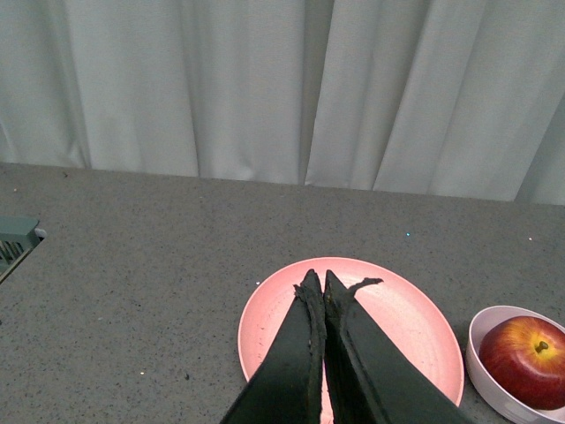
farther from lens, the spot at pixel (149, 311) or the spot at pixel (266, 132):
the spot at pixel (266, 132)
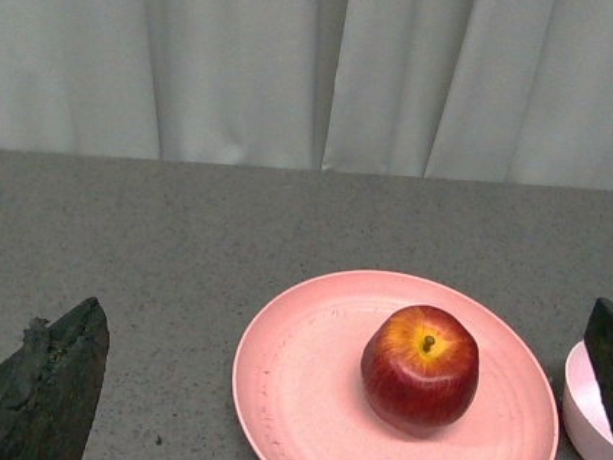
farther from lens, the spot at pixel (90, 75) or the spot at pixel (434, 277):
the spot at pixel (90, 75)
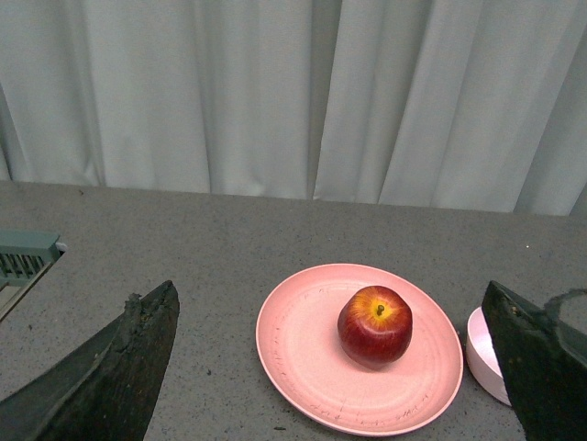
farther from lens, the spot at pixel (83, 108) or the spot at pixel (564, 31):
the spot at pixel (83, 108)
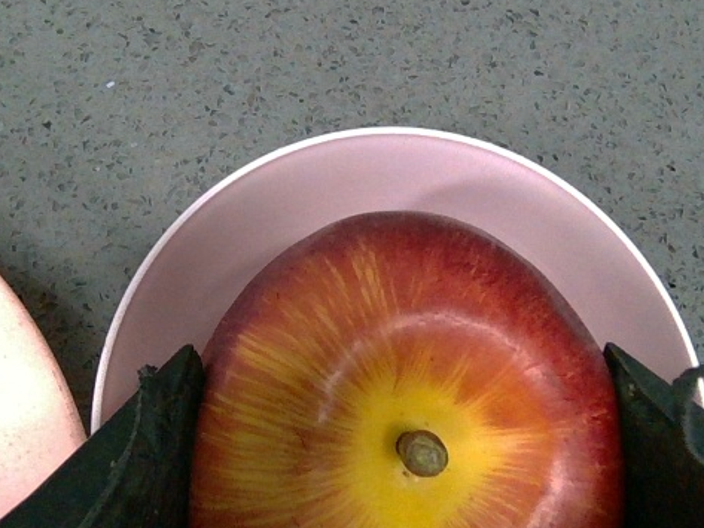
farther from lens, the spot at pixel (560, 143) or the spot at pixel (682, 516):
the spot at pixel (560, 143)
